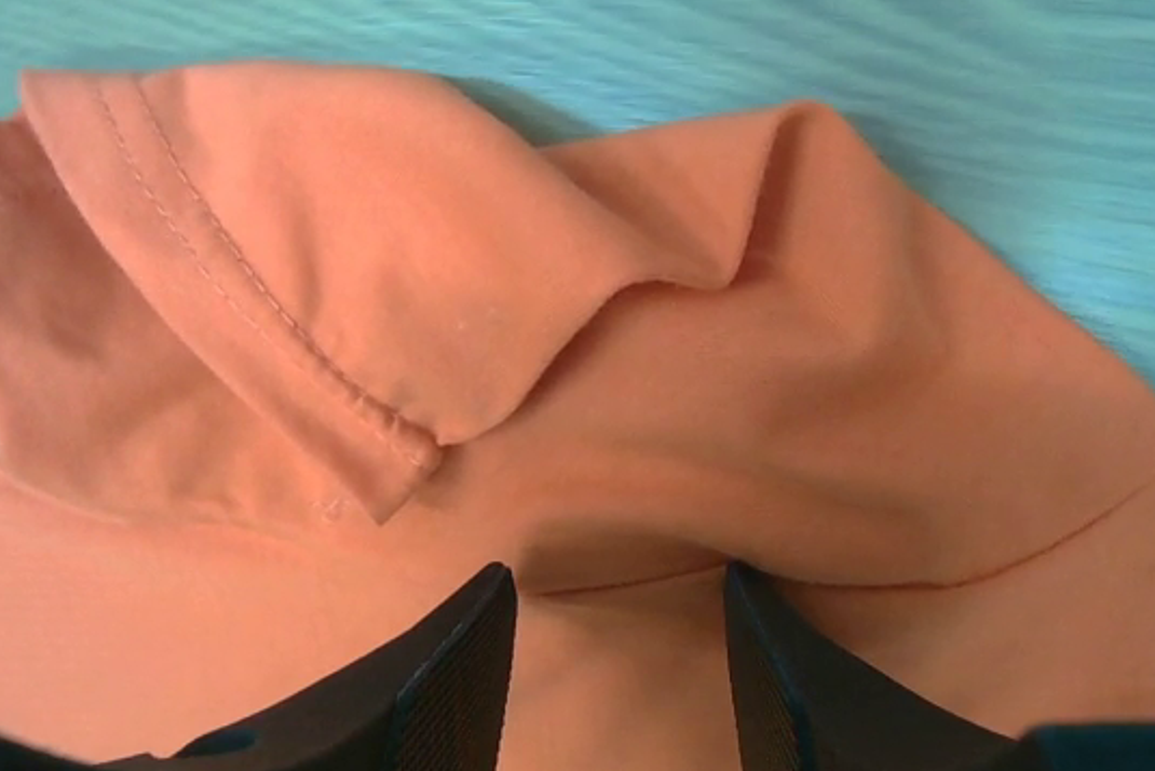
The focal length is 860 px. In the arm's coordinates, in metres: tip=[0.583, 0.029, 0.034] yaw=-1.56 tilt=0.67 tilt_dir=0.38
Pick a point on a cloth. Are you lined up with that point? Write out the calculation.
Cloth: at (314, 346)
Spot straight below the gripper: (622, 578)
Offset right in the image ≈ -0.054 m
Offset up in the image ≈ 0.041 m
Image right, in the arm's axes = (cos(yaw), sin(yaw)) = (cos(-1.56), sin(-1.56)) = (0.011, -1.000)
Image up, in the arm's axes = (-sin(yaw), cos(yaw)) = (1.000, 0.011)
Move = offset right × image right + offset up × image up = -0.054 × (0.011, -1.000) + 0.041 × (1.000, 0.011) = (0.040, 0.054) m
New position = tip + move = (0.583, 0.029) + (0.040, 0.054) = (0.623, 0.083) m
Distance to move = √(0.040² + 0.054²) = 0.067 m
Lined up (within 0.02 m)? 0.067 ≥ 0.02, so no
